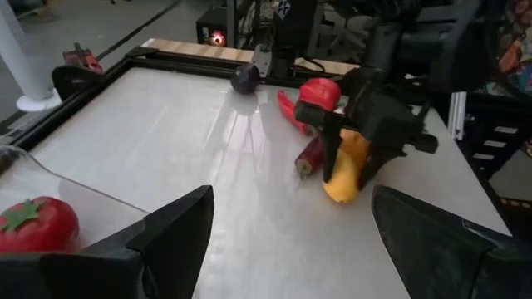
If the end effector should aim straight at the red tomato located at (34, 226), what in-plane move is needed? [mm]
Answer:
242 left and 104 down
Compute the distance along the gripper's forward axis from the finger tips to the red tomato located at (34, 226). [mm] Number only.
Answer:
125
